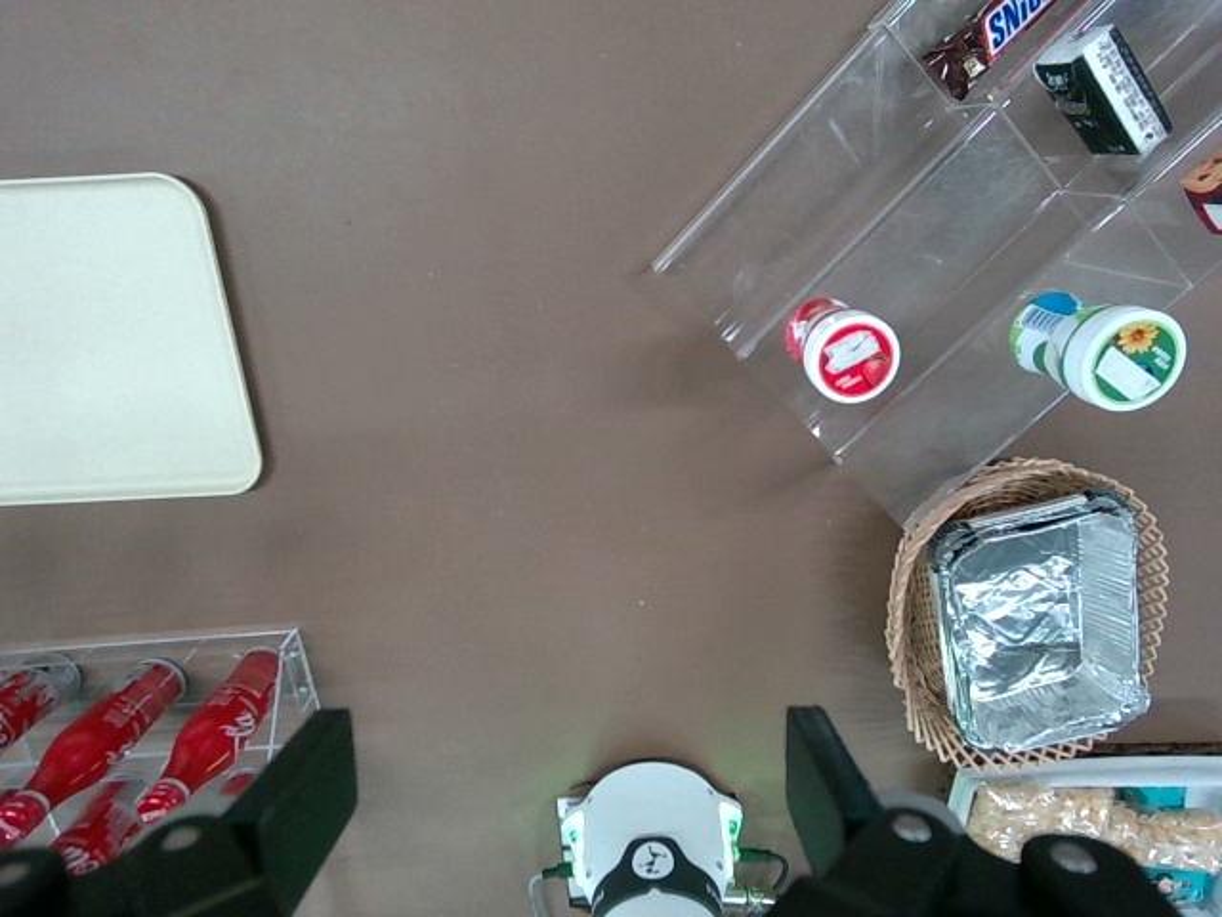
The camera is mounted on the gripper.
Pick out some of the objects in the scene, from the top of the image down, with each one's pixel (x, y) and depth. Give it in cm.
1. clear plastic bin: [875, 125], 55.4 cm
2. clear plastic organizer: [892, 195], 56.9 cm
3. foil-wrapped package: [1037, 606], 60.3 cm
4. wicker basket: [911, 631], 65.8 cm

